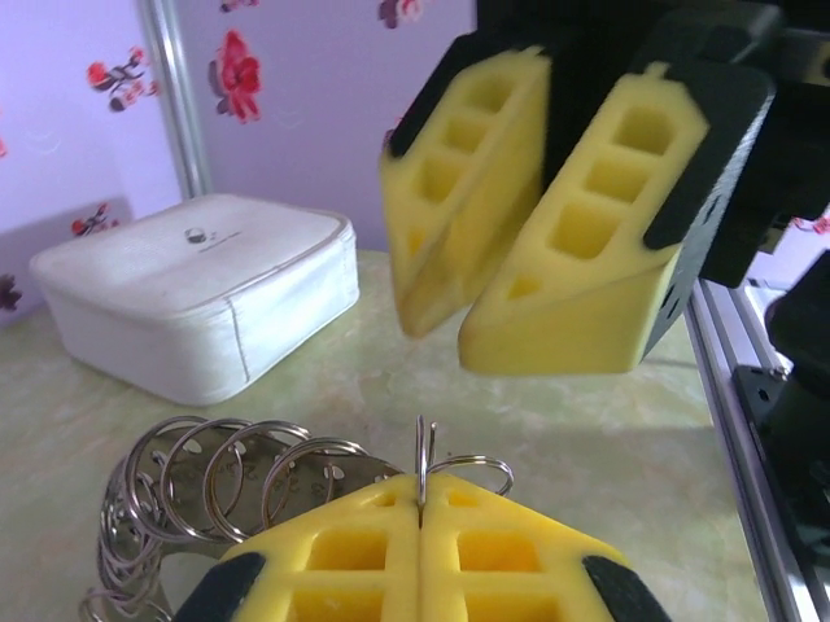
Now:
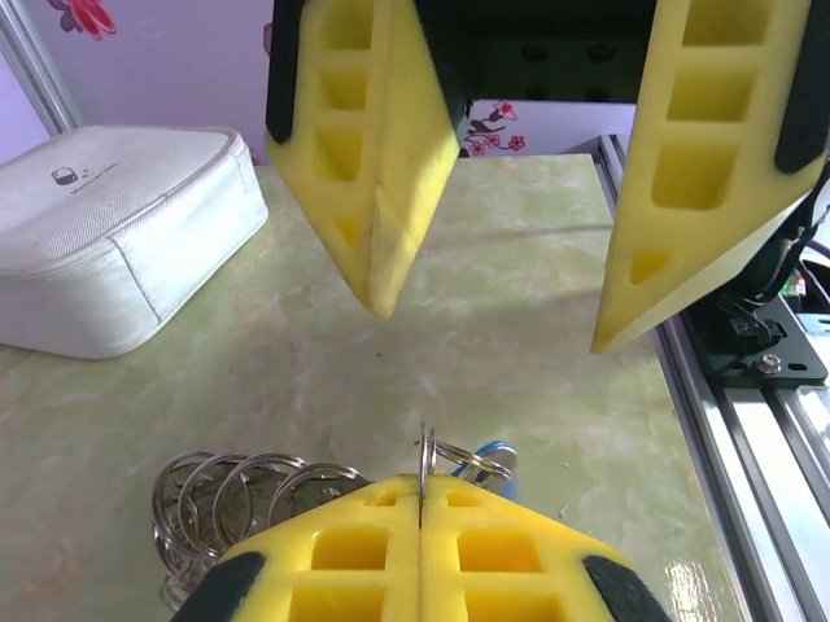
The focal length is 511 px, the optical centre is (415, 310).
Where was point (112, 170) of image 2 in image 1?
[236, 237]
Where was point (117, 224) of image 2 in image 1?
[235, 287]
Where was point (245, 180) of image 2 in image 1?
[347, 264]
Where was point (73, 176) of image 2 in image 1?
[202, 237]
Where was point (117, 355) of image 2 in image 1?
[204, 405]
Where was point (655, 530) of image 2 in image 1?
out of view
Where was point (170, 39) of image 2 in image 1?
[303, 131]
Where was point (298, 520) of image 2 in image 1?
on the gripper
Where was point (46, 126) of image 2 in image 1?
[181, 186]
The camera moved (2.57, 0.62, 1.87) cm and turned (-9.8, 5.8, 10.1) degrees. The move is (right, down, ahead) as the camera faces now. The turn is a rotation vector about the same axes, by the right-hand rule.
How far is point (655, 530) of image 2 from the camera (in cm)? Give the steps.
In image 1: out of view, so can't triangulate
Depth ~ 26.2 cm
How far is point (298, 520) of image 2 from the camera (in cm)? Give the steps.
In image 1: it moves with the camera, so can't triangulate
Depth ~ 7.4 cm
